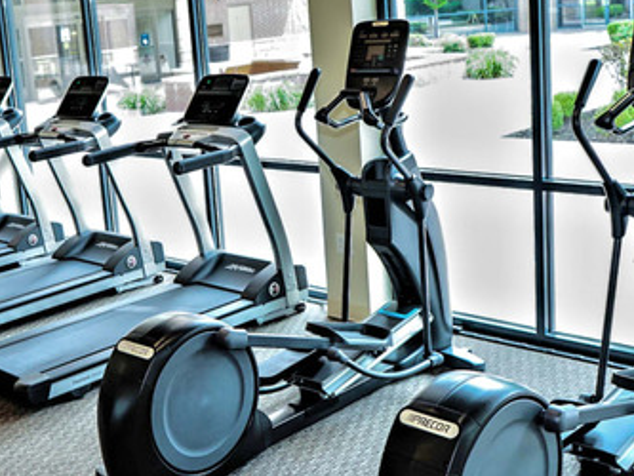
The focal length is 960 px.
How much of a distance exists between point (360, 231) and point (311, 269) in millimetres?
890

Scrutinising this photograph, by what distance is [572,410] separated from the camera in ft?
10.4

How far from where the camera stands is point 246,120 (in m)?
5.33

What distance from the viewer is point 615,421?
3757 mm

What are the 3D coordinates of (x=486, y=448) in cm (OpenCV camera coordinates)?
(49, 61, 290)

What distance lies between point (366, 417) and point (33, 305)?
2.51 metres

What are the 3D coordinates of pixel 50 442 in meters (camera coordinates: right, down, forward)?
(-1.20, 0.92, 4.26)

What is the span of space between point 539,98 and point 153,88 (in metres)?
3.06

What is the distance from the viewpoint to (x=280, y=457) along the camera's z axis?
403 centimetres

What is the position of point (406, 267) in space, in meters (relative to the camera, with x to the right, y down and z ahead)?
(0.42, 0.14, 4.63)

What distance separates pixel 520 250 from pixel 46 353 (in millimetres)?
2556

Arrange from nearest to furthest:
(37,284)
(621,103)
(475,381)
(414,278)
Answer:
(475,381) → (621,103) → (414,278) → (37,284)

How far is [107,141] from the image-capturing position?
6.13 metres

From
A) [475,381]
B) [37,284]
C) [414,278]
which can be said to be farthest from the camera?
[37,284]

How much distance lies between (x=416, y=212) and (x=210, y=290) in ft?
5.79

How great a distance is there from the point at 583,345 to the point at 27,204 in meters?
4.82

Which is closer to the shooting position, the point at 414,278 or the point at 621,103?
the point at 621,103

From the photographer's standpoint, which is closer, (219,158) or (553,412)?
(553,412)

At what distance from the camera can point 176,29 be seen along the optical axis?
256 inches

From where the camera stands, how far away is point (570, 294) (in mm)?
5108

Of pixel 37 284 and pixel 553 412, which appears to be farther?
pixel 37 284

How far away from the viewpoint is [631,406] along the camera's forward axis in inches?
137

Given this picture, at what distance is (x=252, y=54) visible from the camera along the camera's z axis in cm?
619
